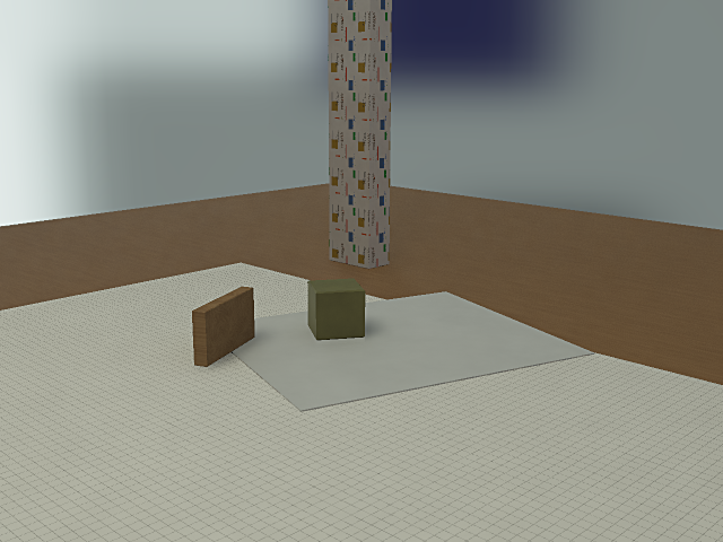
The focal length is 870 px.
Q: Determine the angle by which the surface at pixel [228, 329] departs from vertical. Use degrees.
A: 0
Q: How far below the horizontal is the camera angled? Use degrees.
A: 13
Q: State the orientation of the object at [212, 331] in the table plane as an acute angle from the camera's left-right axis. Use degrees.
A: 70
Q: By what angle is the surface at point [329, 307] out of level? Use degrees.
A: 90
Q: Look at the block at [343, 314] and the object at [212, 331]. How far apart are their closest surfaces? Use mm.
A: 68
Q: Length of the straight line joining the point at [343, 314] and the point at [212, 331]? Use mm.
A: 162
